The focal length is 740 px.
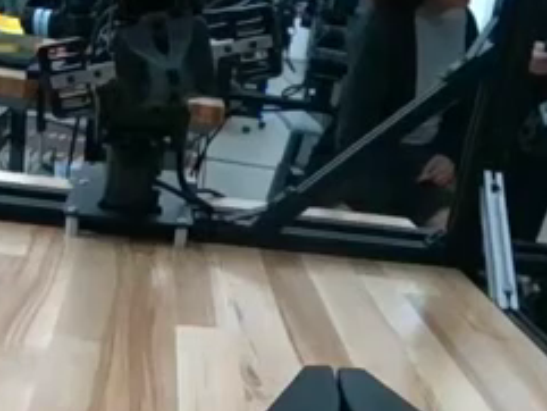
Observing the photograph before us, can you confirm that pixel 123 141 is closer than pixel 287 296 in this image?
No

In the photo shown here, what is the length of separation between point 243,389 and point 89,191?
0.362 m

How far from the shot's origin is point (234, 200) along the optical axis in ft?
2.690

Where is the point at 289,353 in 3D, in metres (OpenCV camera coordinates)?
(0.012, 0.112, 0.550)

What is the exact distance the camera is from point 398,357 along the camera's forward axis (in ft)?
1.871

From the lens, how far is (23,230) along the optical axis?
71.3 cm

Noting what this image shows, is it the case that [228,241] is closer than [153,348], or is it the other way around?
[153,348]

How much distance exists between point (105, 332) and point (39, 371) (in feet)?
0.246

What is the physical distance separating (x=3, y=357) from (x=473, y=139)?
519 mm

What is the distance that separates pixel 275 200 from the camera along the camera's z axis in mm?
787

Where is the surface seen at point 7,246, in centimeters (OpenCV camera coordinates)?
(-24.1, 3.8, 66.7)

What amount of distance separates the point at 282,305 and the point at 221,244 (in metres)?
0.152

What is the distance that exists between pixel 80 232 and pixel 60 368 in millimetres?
272

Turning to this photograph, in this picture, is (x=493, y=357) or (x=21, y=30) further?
(x=21, y=30)

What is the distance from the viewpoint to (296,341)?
22.45 inches

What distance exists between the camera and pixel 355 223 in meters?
0.840

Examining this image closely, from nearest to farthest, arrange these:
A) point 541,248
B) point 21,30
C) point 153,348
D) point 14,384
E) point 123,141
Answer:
1. point 14,384
2. point 153,348
3. point 123,141
4. point 541,248
5. point 21,30

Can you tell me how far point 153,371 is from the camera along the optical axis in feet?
1.615

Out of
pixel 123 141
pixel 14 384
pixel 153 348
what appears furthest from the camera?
pixel 123 141

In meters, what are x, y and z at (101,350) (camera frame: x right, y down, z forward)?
(-0.121, 0.102, 0.509)

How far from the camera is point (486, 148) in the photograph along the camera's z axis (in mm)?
778

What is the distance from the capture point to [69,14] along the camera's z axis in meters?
1.721

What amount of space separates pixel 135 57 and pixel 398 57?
105.9 cm
